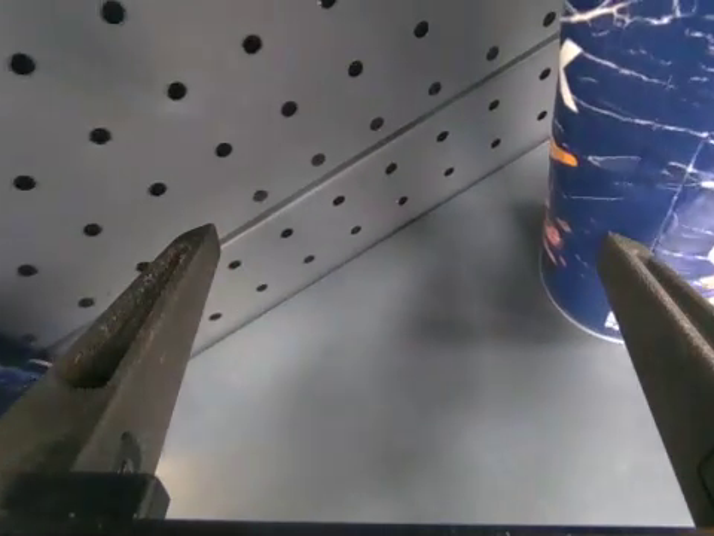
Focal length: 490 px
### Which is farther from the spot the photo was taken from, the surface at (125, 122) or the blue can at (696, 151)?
The surface at (125, 122)

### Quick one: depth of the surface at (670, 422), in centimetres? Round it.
9 centimetres

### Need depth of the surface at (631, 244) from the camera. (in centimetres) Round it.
11 centimetres

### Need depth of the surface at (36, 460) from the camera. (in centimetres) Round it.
7 centimetres

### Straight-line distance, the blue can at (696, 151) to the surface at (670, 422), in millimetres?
54 millimetres

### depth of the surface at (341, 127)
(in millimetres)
178 millimetres

